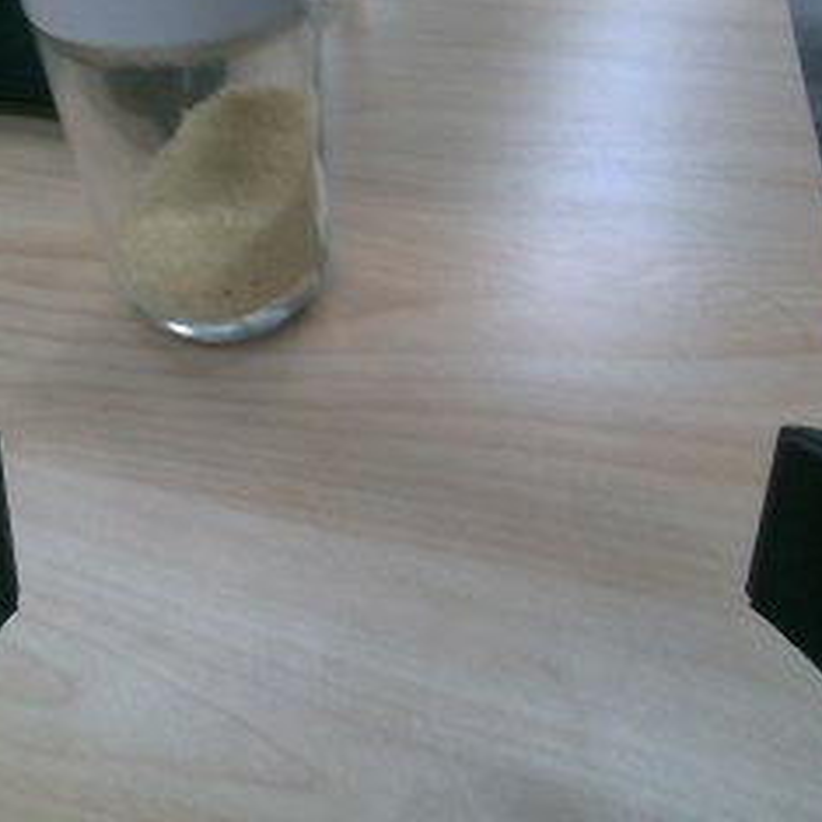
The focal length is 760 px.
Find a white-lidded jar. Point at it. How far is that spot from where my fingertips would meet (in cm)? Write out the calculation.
Where the fingertips would meet: at (377, 446), depth ≈ 11.2 cm
White-lidded jar: at (180, 61), depth ≈ 14.2 cm
Forward = object depth − fingertip depth = 14.2 − 11.2 = 3.0 cm
Right of the fingertips ≈ -3.4 cm
Down from the fingertips ≈ -7.0 cm
Total distance = √(forward² + right² + down²) = √(3.0² + (-3.4)² + (-7.0)²) = 8.3 cm
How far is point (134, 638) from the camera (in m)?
0.151
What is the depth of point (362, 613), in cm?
15.2
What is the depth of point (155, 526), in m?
0.168
